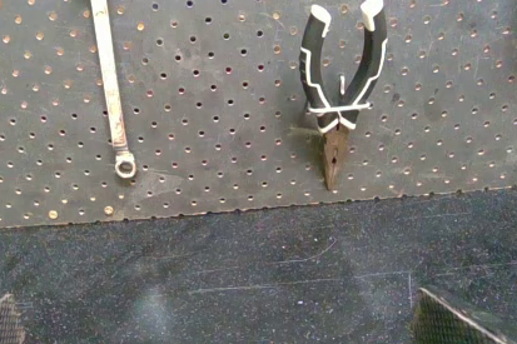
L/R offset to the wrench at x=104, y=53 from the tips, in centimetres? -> Estimate: 9.4cm to the left.
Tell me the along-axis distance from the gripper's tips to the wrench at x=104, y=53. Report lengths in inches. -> Looks like 9.5in.
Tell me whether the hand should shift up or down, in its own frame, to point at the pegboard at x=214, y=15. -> It's up in the gripper's frame.
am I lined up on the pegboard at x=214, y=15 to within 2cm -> no
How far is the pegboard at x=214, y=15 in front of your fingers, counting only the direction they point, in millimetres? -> Around 255mm to go.
